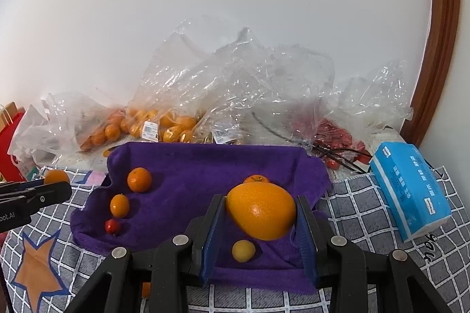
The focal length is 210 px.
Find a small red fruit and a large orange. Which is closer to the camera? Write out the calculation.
Small red fruit: at (111, 225), depth ≈ 22.3 cm
Large orange: at (262, 208), depth ≈ 10.1 cm
Comparison: 10.1 < 22.3
Closer to the camera: large orange
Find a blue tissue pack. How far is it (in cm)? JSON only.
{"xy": [417, 202], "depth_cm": 21.5}
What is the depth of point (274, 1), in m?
0.33
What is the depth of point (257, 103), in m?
0.32
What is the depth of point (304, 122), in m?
0.33
